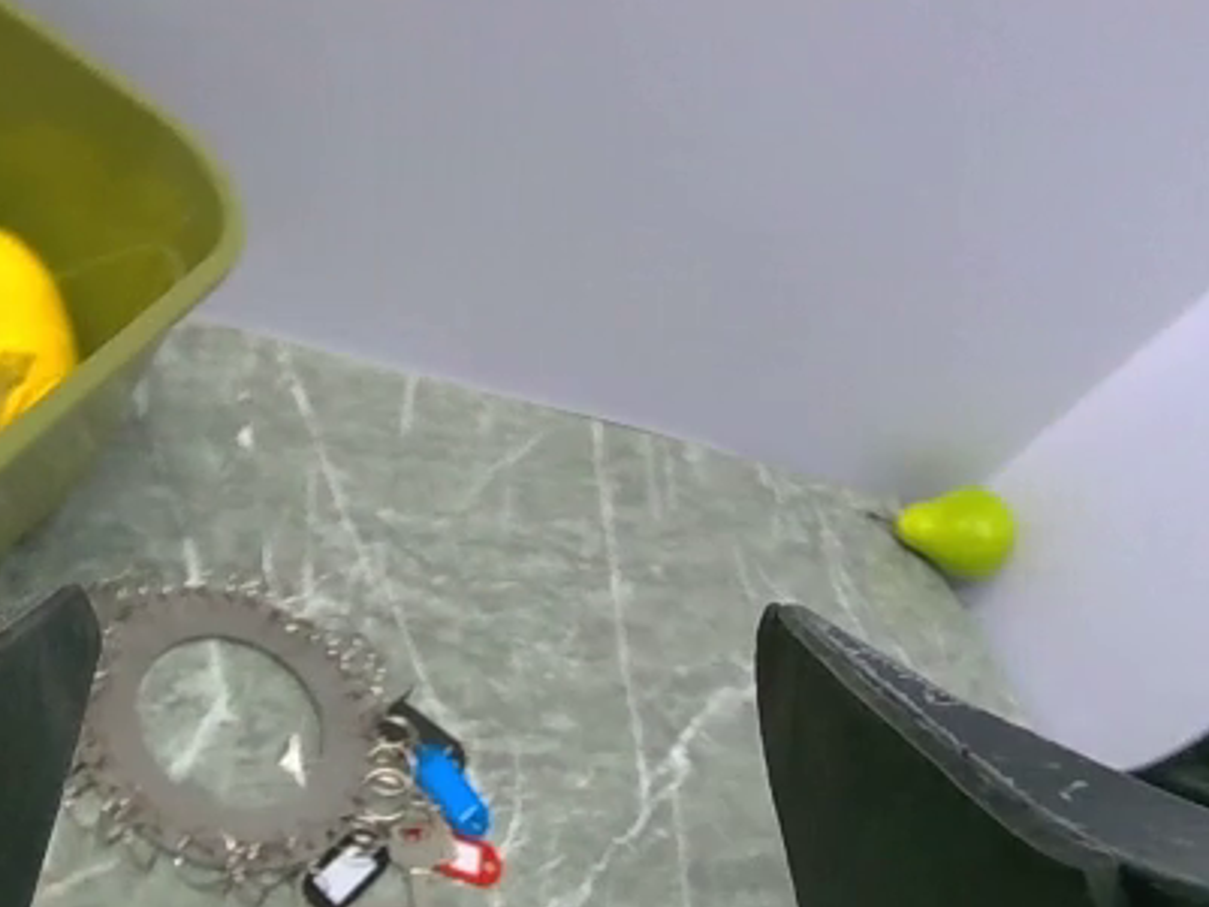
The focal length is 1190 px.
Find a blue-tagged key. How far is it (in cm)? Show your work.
Pixel: (441, 775)
Edges: (419, 750), (484, 833)
Apparent size = sqrt((484 - 419)^2 + (833 - 750)^2) = 105 px
Actual size: about 4.8 cm
Depth = focal length * actual size / apparent size = 1190 * 4.8 / 105 = 54.4 cm
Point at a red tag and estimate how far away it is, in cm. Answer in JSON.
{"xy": [480, 866], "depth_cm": 53.3}
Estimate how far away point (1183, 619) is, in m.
0.831
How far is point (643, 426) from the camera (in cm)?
86.3
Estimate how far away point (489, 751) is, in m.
0.582
